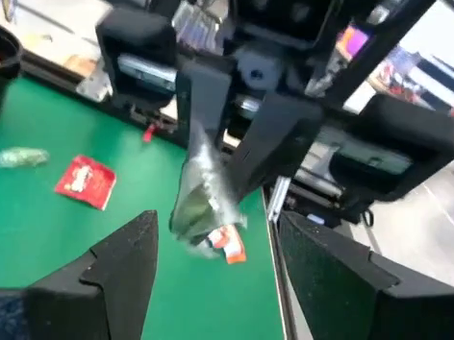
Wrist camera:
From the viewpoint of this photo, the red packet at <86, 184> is 465 mm away.
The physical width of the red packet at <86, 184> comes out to 74 mm.
